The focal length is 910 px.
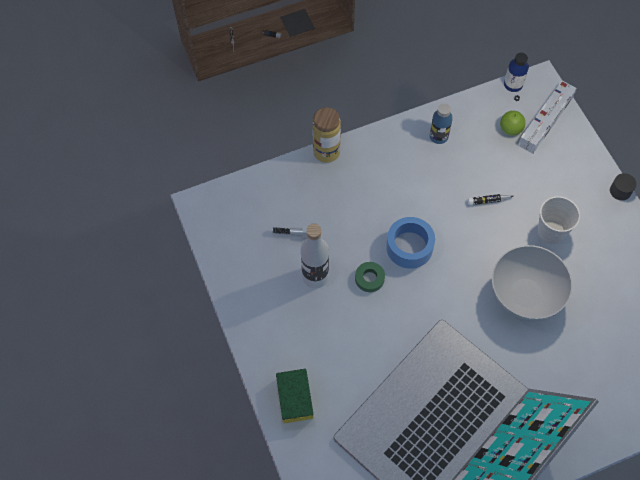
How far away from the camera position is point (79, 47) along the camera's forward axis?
11.288ft

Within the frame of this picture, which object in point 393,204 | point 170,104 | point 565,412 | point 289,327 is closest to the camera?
point 565,412

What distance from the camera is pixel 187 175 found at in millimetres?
3191

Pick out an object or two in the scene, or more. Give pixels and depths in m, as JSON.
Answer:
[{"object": "bottle", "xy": [314, 258], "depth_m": 1.909}]

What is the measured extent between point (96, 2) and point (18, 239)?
103.3 cm

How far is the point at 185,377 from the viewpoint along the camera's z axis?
2.87m

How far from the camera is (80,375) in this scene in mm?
2874

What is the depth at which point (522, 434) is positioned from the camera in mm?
1797

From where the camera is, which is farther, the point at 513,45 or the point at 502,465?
the point at 513,45

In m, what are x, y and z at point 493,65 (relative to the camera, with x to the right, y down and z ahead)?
(0.643, -0.647, 3.386)

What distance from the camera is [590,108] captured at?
3298 millimetres

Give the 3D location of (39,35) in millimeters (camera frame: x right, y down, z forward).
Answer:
(-1065, -776, 3467)

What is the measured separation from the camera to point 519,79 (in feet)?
7.29

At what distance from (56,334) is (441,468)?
1.55m

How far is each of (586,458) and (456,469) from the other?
0.27 metres

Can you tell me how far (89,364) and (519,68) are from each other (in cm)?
161.0

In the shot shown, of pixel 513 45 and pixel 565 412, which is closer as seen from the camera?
pixel 565 412

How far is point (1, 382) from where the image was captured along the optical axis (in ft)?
9.40
